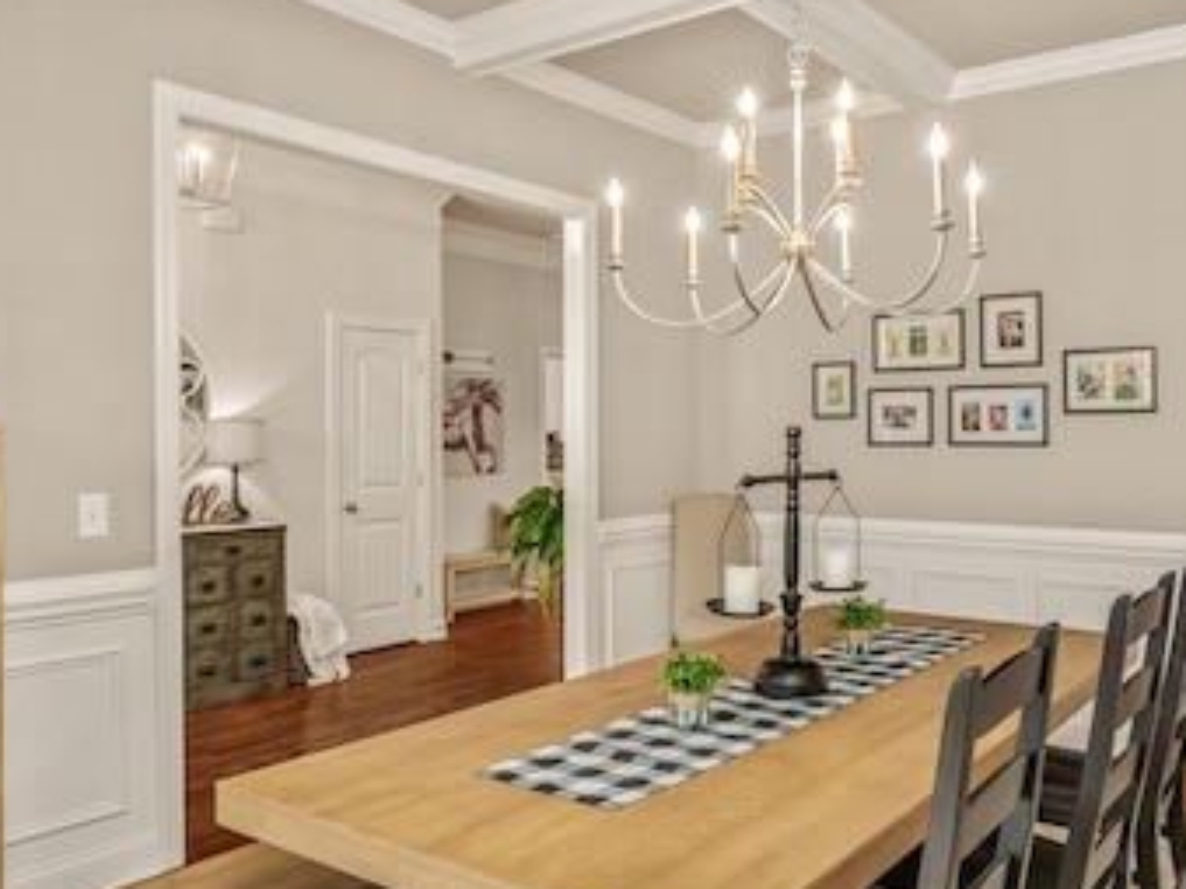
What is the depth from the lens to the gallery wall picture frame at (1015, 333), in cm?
468.0
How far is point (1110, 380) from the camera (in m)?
4.453
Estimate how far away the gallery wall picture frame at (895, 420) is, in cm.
497.3
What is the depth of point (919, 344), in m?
4.914
